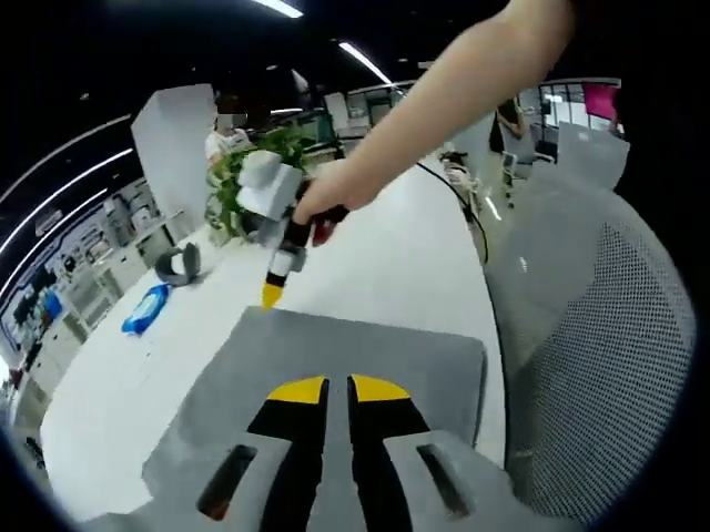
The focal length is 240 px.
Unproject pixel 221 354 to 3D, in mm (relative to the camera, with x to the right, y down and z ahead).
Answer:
(-192, 130, 309)

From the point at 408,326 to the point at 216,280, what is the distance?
18.11 inches

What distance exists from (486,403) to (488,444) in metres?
0.05

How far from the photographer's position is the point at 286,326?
33.5cm

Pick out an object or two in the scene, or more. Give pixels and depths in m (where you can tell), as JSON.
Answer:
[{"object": "grey mesh chair", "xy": [600, 355]}, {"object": "white table", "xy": [401, 255], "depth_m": 0.422}, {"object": "grey towel", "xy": [365, 350], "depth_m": 0.271}, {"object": "bare forearm", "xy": [444, 101], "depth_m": 0.154}, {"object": "green plant", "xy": [227, 204], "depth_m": 0.604}]

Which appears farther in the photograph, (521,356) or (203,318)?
(203,318)

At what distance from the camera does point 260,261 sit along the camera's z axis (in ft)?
1.76

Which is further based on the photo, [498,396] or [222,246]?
[222,246]

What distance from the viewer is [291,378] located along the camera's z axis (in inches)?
10.10

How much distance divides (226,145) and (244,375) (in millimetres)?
1518

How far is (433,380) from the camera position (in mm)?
216

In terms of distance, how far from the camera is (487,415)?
164 mm

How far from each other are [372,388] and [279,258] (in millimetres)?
204

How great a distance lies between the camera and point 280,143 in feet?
2.01

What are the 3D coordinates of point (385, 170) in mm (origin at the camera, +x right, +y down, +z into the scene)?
(39, -98, 215)

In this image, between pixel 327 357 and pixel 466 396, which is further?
pixel 327 357

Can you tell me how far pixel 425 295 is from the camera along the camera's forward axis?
0.32 m

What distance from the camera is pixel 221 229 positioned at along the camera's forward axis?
0.65 meters
